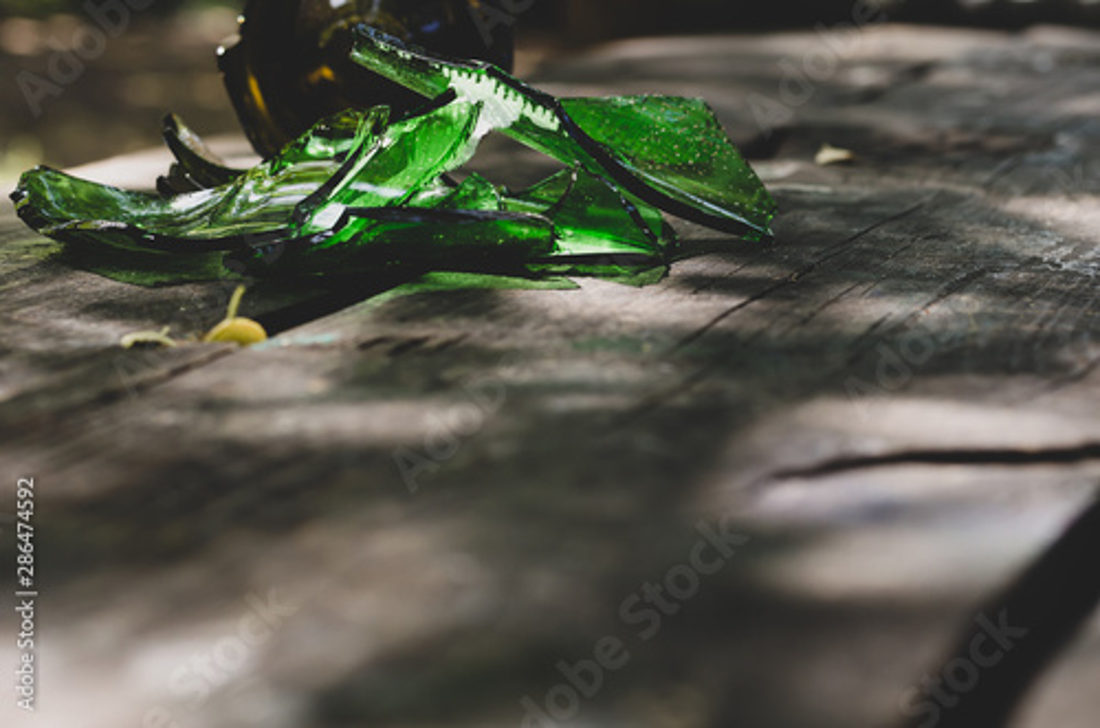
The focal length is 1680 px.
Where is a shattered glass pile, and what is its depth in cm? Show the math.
Pixel: (416, 192)
Edges: (20, 212), (746, 166)
Size in pixels = √((746 - 20)² + (212 - 166)²) = 727 px
Actual size ≈ 18.0 cm
Depth = focal length · actual size / size in pixels = 1680 · 18.0 / 727 = 41.6 cm
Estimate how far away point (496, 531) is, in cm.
28.7
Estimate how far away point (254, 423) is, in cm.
32.1
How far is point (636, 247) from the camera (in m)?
0.415
